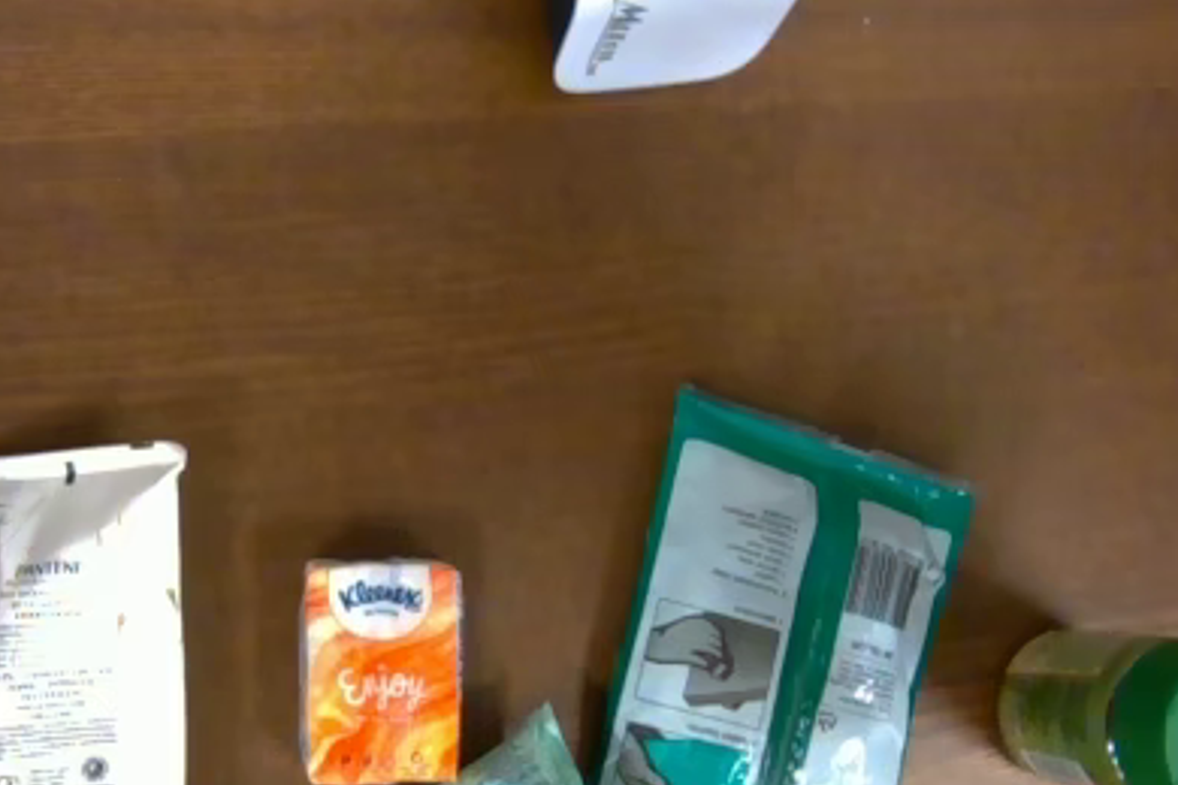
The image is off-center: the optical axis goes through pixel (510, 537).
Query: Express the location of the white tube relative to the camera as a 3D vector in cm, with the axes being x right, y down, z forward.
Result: (-13.6, -0.7, 31.0)
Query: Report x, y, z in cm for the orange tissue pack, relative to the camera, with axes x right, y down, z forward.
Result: (-4.4, 2.3, 33.4)
